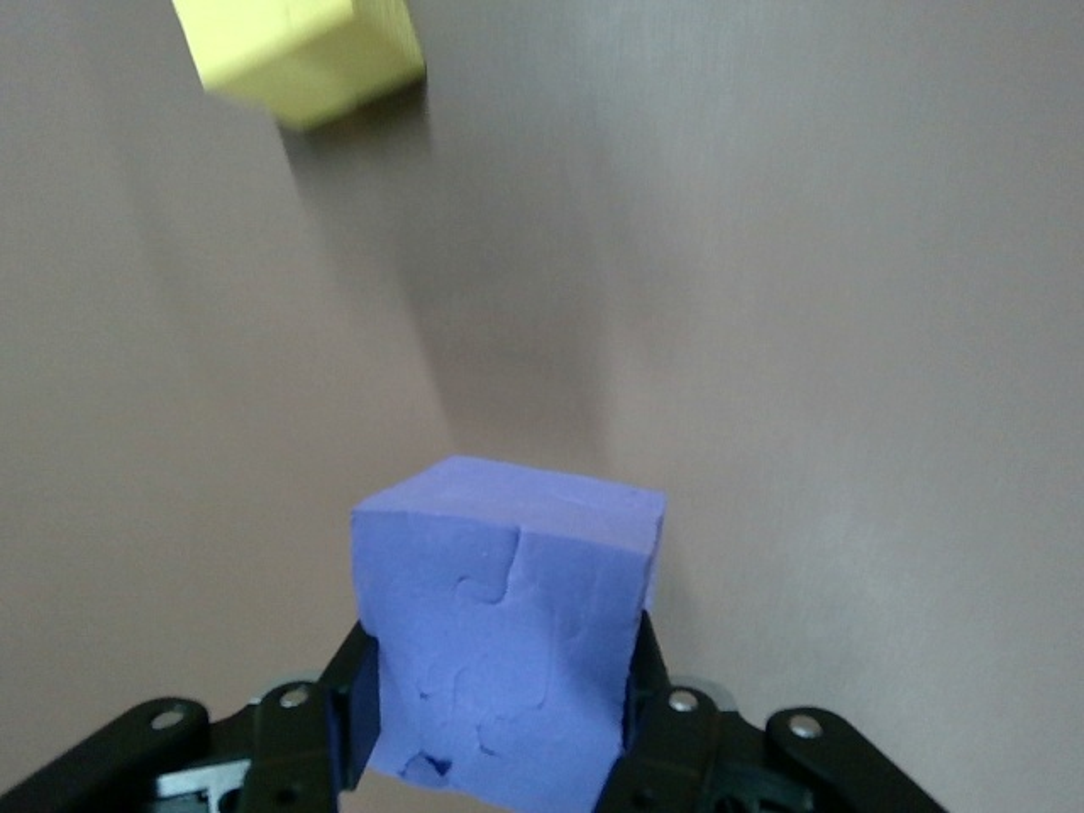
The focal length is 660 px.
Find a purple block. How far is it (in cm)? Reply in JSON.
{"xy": [502, 575], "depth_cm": 13.6}
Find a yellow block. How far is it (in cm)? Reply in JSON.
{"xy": [307, 60], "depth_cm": 22.6}
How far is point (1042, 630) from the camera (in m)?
0.25
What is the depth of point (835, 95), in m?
0.24
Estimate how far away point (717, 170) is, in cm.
24.9
